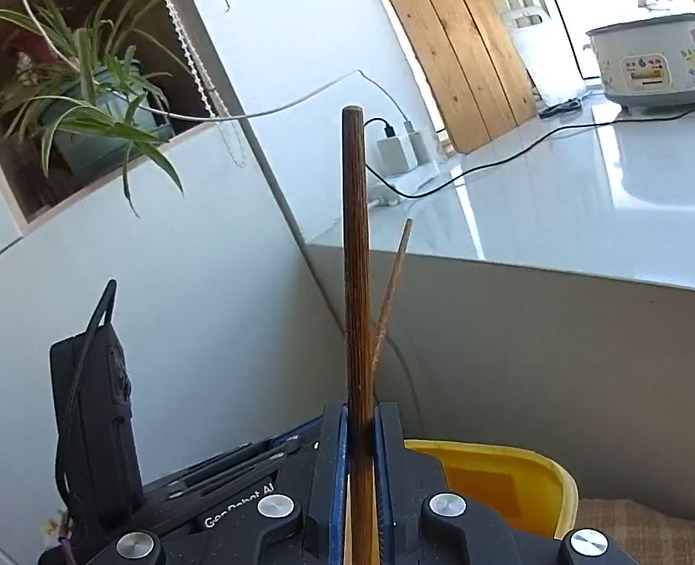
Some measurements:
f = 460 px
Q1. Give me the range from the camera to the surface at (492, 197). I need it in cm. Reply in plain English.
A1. From where the picture was taken, the surface at (492, 197) is about 50 cm away.

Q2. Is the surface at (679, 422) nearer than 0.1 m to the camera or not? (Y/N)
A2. N

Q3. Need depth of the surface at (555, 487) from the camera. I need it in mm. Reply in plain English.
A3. From the lens, the surface at (555, 487) is about 215 mm away.

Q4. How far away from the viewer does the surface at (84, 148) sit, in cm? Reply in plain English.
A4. The surface at (84, 148) lies at roughly 45 cm from the camera.

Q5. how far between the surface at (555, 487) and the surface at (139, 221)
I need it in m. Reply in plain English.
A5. The straight-line distance between the surface at (555, 487) and the surface at (139, 221) is 0.50 m.

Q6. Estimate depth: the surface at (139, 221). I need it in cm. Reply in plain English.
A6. Seen from the camera, the surface at (139, 221) lies at a depth of 50 cm.

